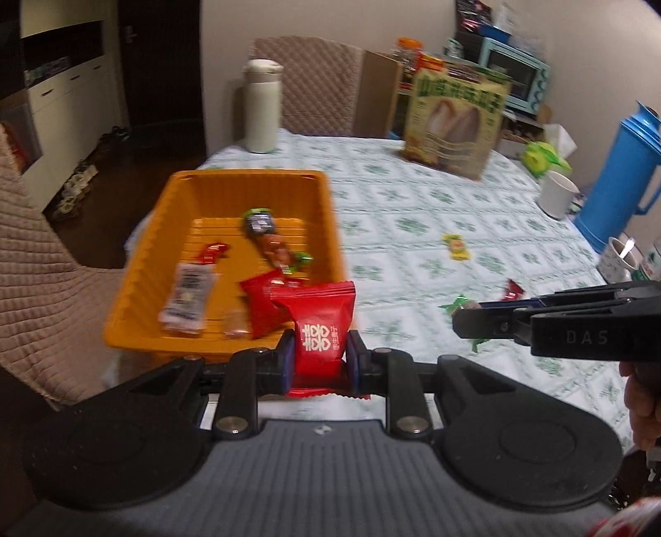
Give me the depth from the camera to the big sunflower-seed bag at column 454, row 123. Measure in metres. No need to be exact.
Around 0.53 m.
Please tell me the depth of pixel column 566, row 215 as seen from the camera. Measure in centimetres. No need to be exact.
I'd say 57 cm.
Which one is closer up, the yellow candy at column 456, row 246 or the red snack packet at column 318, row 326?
the red snack packet
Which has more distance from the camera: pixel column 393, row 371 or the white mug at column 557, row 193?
Farther: the white mug at column 557, row 193
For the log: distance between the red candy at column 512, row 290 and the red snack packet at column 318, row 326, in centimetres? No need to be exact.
Close to 33 cm.
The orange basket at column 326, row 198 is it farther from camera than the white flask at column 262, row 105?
no
